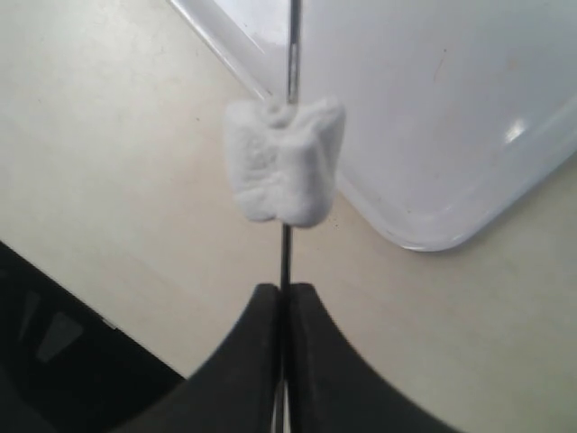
How far from the camera would you say the spot at (x=74, y=128) is?
~28.7 centimeters
Is the spot at (x=286, y=153) more remote from the camera than the spot at (x=202, y=361)? Yes or no?
No
Figure out whether the spot at (x=408, y=277) or the spot at (x=187, y=409) is nearer the camera.
The spot at (x=187, y=409)
How far does the camera sit from the spot at (x=275, y=45)?
~25.1 centimeters
Estimate the distance from the camera to the spot at (x=288, y=50).
~24.9 centimeters
I want to know how far the spot at (x=74, y=128) is from the spot at (x=275, y=45).
~14.1 centimeters
If I drew a straight line from the spot at (x=286, y=153) to the spot at (x=187, y=409), how long would it be?
~5.2 centimeters
